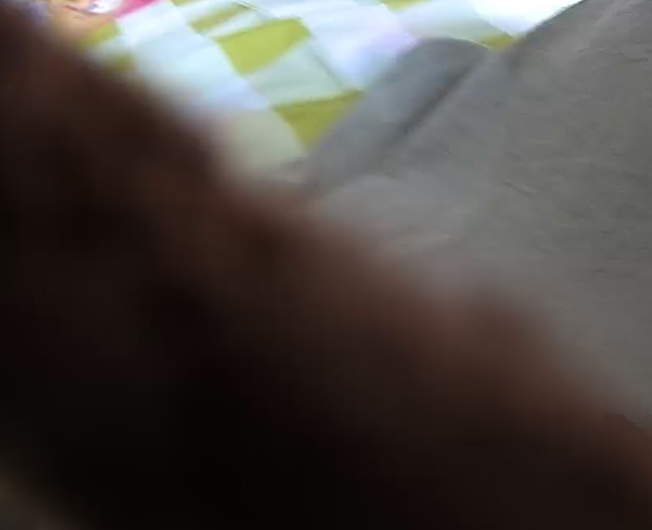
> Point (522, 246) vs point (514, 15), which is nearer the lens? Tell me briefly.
Looks like point (522, 246).
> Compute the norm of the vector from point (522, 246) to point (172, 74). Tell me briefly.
~285 mm
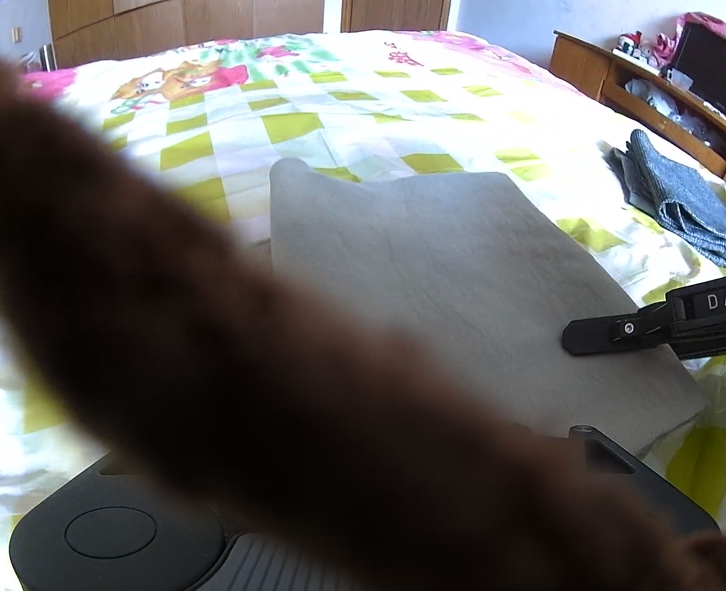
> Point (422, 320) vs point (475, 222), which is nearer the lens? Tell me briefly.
Looks like point (422, 320).
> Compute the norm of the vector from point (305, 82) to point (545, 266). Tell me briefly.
~473 mm
